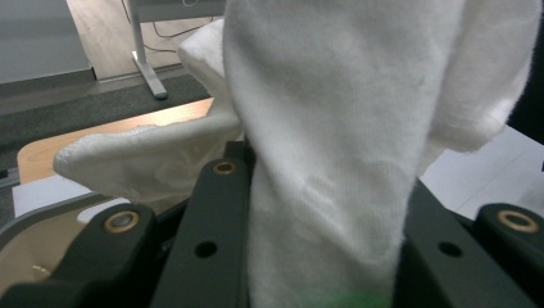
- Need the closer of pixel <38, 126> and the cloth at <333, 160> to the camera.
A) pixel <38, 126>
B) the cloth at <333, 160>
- B
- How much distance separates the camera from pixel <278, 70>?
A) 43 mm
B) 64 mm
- B
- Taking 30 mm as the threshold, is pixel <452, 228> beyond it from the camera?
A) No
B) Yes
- B
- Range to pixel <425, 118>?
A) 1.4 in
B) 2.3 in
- B
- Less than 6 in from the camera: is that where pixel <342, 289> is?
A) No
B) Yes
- B
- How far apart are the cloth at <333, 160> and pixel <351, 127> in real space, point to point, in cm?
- 0.8 cm
